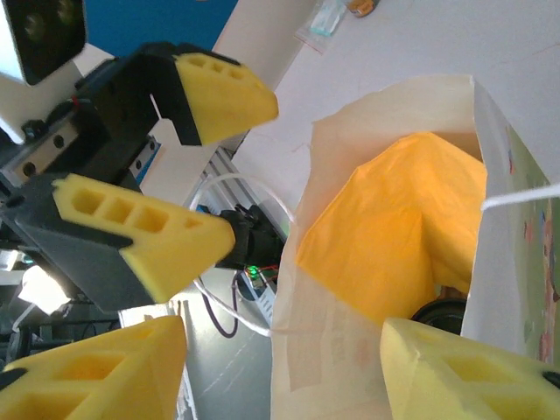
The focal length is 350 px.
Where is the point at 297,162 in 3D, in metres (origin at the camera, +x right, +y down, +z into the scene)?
(0.035, -0.085, 0.616)

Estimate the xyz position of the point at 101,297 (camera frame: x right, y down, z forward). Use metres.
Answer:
(-0.071, 0.035, 0.137)

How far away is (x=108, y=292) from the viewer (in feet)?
0.437

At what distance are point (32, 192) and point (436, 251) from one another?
30.5 centimetres

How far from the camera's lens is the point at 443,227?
0.283m

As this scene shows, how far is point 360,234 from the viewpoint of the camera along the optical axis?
272 mm

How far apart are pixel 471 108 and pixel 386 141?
0.218 ft

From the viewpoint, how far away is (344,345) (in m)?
0.279

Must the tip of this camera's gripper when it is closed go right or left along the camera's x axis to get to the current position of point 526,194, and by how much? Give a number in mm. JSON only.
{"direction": "right", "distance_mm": 94}

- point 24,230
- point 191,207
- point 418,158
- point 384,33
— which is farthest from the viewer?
point 191,207

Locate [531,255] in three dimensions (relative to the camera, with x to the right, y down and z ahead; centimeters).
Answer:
(16.6, 3.0, 22.4)

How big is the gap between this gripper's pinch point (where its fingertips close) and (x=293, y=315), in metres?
0.153

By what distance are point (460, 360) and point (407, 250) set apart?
245 mm

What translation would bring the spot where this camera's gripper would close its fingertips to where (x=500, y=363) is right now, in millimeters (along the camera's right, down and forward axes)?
(43, -3, -26)

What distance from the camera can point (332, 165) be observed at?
9.83 inches

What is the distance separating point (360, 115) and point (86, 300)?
19.2 cm

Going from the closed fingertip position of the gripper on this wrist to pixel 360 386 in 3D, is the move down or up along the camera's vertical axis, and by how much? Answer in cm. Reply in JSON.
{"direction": "down", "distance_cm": 11.6}

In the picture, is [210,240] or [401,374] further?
[210,240]

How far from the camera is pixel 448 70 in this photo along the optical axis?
455 millimetres

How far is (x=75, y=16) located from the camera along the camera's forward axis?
14.1 cm

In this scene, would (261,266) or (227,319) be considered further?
(227,319)

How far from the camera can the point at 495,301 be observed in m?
0.159

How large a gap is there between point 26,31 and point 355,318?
0.276m

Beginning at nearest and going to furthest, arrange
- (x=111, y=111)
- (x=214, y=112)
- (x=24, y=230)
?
(x=24, y=230), (x=111, y=111), (x=214, y=112)

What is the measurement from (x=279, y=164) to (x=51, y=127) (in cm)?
50.6

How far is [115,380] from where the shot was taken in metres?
0.061
